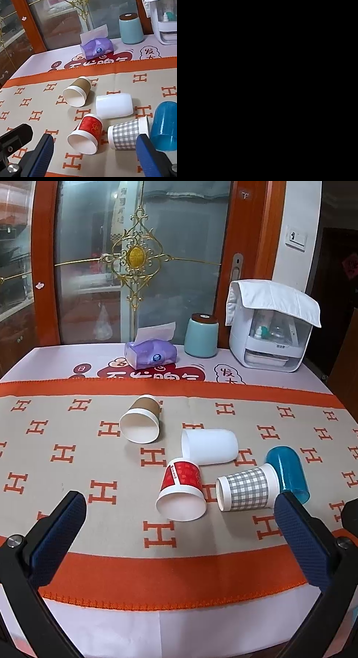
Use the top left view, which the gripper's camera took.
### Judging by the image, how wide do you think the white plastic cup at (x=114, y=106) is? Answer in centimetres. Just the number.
6.3

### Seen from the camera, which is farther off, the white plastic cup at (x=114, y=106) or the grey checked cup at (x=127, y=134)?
white plastic cup

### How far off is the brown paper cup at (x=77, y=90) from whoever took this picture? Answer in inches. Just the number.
18.0

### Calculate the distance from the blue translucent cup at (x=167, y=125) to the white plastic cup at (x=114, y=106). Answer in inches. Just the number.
5.7

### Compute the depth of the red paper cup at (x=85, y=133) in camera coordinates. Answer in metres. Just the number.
0.332

